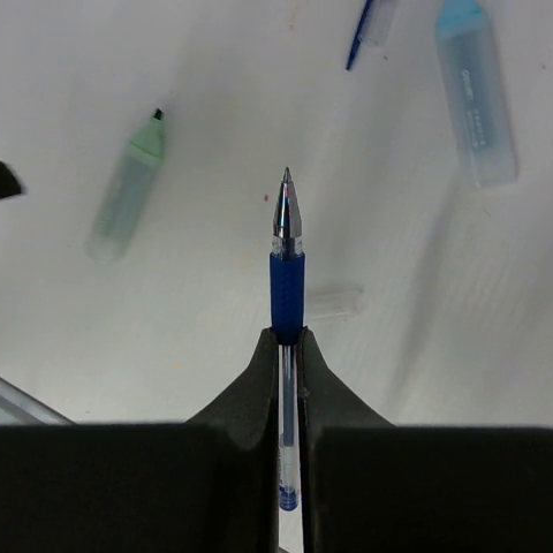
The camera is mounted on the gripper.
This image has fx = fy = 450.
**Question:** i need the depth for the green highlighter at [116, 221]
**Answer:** approx. 0.28 m

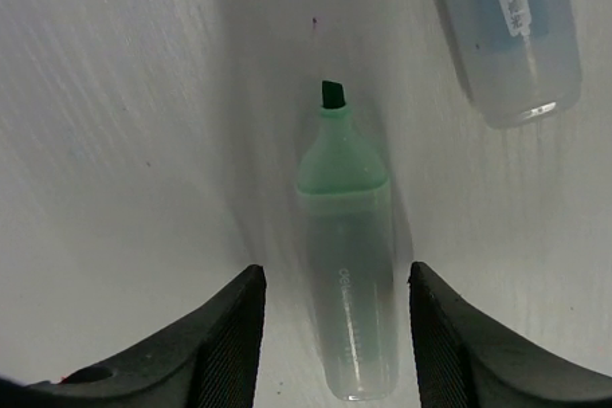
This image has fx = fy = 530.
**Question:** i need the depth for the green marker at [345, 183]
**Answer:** approx. 0.13 m

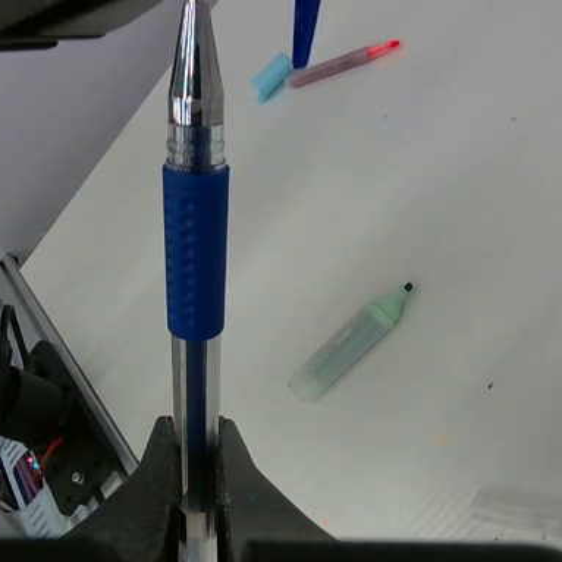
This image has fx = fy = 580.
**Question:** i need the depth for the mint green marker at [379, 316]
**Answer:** approx. 0.37 m

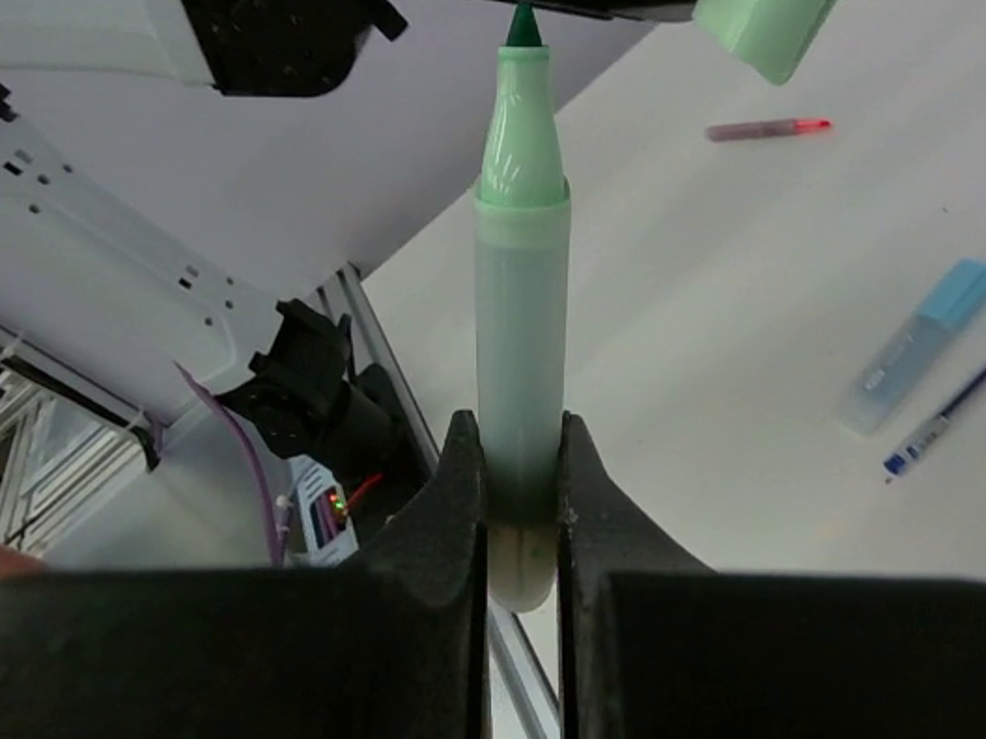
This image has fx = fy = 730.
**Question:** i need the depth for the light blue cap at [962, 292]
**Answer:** approx. 0.39 m

